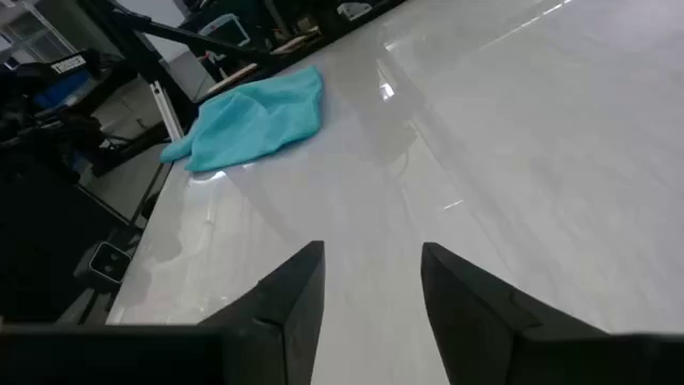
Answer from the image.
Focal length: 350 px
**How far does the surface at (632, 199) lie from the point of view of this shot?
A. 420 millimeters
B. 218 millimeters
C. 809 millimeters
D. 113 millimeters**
B. 218 millimeters

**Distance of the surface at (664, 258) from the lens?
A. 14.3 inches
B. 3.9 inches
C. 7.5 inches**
C. 7.5 inches

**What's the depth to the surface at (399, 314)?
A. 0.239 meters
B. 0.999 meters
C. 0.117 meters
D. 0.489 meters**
A. 0.239 meters

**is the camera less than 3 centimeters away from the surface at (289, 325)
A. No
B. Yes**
A. No

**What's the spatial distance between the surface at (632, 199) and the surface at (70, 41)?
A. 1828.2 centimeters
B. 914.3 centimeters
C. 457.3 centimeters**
C. 457.3 centimeters

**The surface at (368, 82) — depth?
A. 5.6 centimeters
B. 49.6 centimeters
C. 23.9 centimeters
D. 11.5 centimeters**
B. 49.6 centimeters

